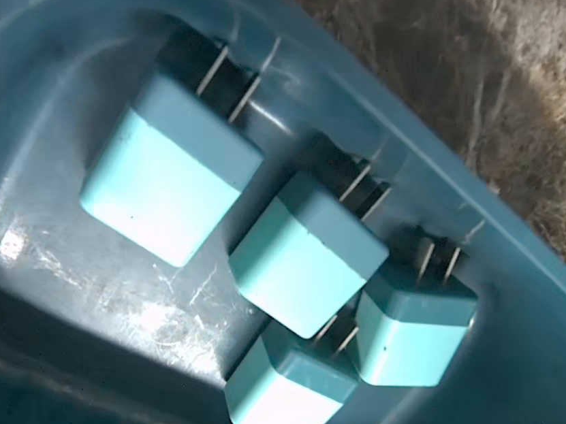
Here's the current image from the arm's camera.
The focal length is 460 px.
**Set the gripper width for the light blue cube plug at [176, 167]: how wide is it (cm)? Round it. Leave out the unit.**
4

**Checking: how far is the light blue cube plug at [176, 167] from my camera right now (cm)? Round it. Leave out the unit.**
14

